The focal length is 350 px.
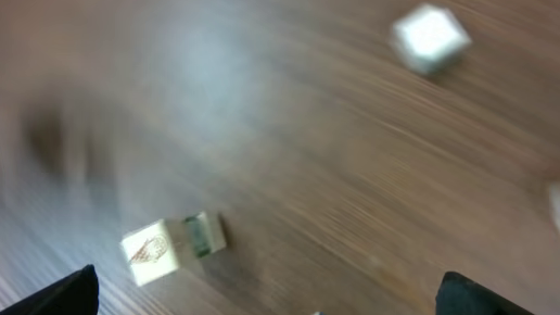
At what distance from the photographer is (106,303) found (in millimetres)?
301

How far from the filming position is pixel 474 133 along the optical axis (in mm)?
264

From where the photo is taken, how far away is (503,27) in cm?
26.8

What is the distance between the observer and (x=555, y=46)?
0.260 metres

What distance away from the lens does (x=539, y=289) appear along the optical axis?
246mm

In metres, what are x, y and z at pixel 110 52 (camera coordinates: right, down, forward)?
(-0.161, -0.099, 0.326)

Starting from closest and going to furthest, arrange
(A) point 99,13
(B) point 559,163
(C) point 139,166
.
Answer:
(B) point 559,163
(C) point 139,166
(A) point 99,13

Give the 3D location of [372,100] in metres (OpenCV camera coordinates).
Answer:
(0.073, -0.045, 0.279)

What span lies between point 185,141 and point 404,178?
0.182 metres

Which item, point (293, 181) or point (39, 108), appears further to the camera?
point (39, 108)

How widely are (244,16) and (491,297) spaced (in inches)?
11.23

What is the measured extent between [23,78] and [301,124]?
284 millimetres

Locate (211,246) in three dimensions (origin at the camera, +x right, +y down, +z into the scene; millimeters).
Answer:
(-52, 66, 261)

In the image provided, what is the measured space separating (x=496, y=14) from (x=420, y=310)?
228 millimetres

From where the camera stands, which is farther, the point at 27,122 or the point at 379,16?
the point at 27,122

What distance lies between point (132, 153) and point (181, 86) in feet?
0.245

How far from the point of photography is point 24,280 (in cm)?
31.8

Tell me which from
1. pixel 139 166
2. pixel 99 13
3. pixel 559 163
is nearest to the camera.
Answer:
pixel 559 163

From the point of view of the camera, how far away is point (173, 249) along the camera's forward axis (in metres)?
0.206

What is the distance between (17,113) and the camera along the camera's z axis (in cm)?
33.8

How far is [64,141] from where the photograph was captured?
325 millimetres

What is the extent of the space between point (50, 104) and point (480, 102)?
1.240ft

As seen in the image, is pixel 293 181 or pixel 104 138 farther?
pixel 104 138
